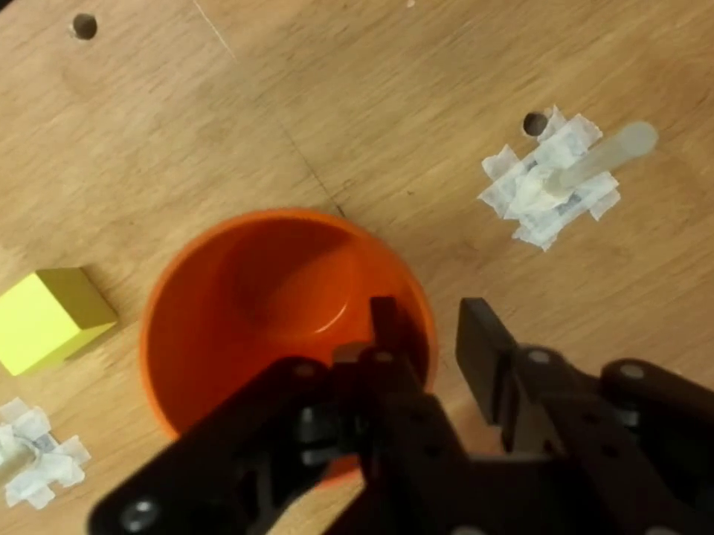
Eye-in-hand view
Query: Depth estimate for point (x=404, y=438), please. Give it in cm. A rough figure will do.
Result: 9
Query: For my depth test, please say which of point (x=465, y=425) and the yellow block near (x=32, y=319) is the farther object.
Result: point (x=465, y=425)
Query: How far back from the lens is the wooden table near (x=185, y=111), in cm? A rough figure will do.
Result: 21
